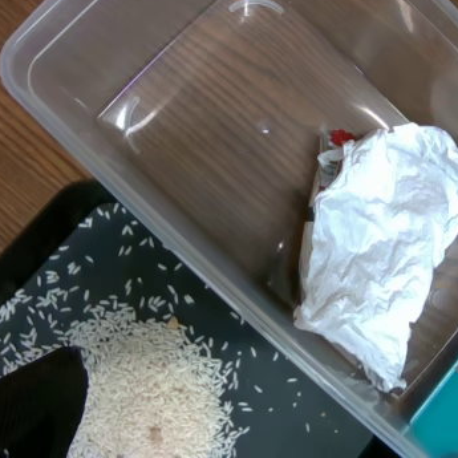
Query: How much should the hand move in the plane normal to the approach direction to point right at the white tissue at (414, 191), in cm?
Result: Move the gripper 7.8 cm right and 3.3 cm down.
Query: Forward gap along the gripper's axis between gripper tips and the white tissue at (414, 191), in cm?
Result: 18.5 cm forward.
